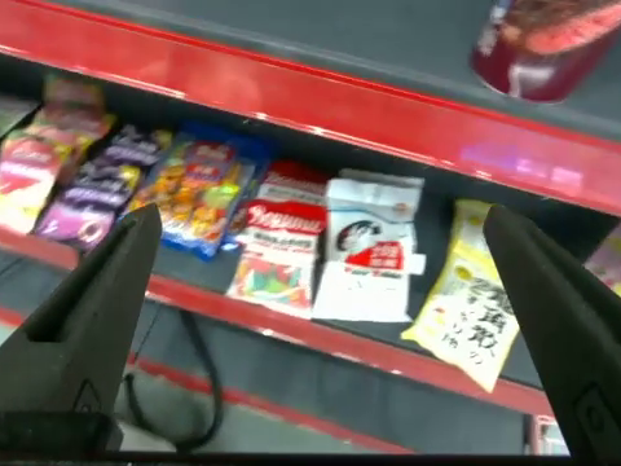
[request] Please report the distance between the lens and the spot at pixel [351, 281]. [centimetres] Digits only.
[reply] 61.9
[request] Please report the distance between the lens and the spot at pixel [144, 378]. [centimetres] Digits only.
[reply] 97.1
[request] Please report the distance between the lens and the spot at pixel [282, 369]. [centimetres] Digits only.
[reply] 95.6
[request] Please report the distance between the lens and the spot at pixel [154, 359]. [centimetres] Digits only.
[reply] 94.8
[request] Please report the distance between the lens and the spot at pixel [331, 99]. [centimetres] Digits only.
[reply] 27.2
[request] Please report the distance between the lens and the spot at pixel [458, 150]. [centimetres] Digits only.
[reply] 27.4
